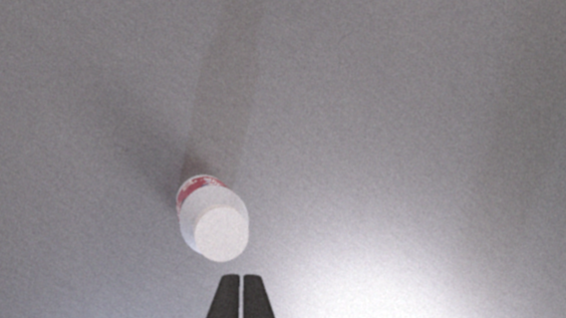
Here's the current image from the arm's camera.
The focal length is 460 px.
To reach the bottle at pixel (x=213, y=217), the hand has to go left.
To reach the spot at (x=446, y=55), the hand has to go right.
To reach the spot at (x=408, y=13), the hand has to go right.
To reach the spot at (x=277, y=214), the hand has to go right.
